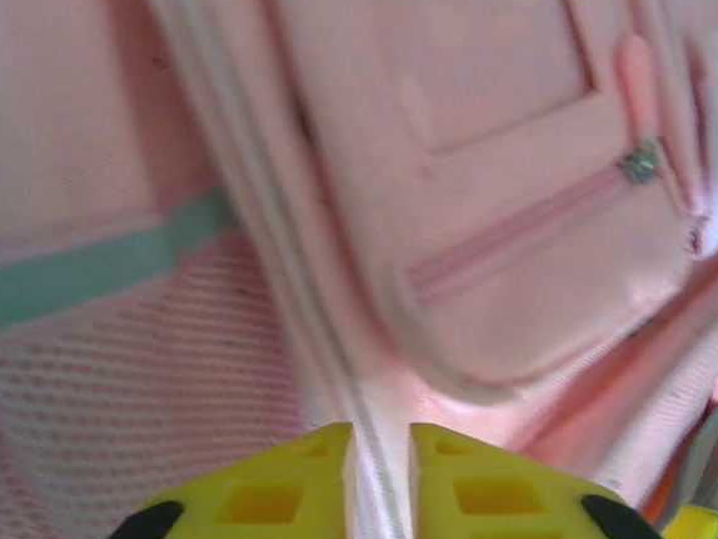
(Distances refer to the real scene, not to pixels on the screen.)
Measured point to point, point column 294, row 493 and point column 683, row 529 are 22.9 centimetres apart.
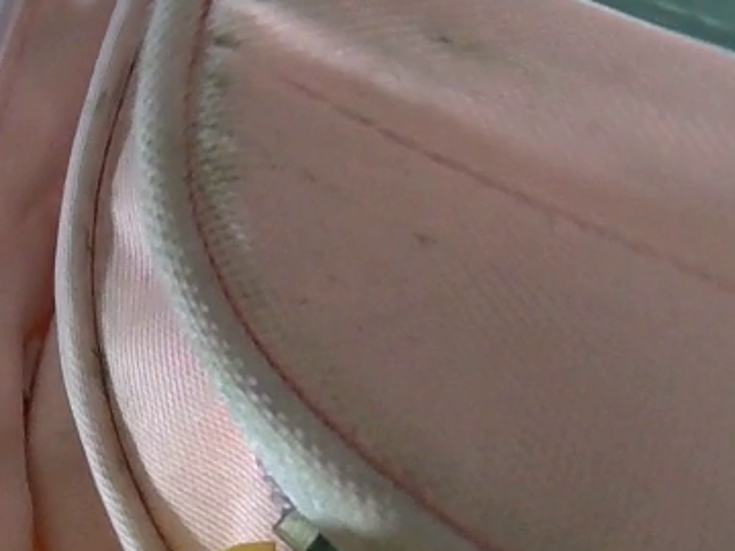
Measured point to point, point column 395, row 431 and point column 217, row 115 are 4.0 centimetres apart.
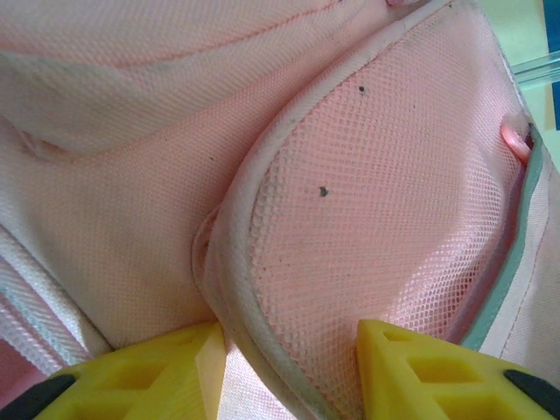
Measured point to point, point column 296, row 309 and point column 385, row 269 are 3.4 centimetres apart.
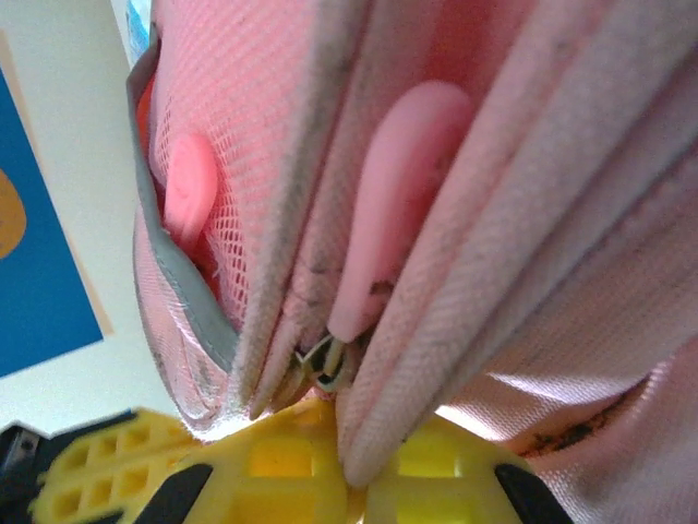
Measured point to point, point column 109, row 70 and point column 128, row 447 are 55.2 centimetres apart.
